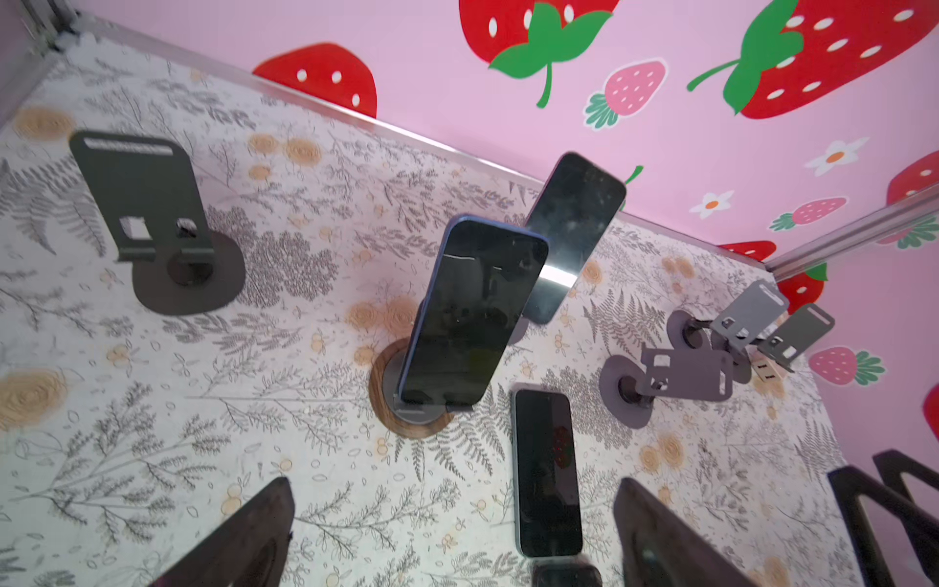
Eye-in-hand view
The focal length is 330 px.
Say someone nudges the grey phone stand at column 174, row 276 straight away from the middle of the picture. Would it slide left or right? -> left
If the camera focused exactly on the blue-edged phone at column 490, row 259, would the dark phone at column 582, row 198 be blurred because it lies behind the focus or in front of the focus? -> behind the focus
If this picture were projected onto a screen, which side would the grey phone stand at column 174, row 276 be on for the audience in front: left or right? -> left
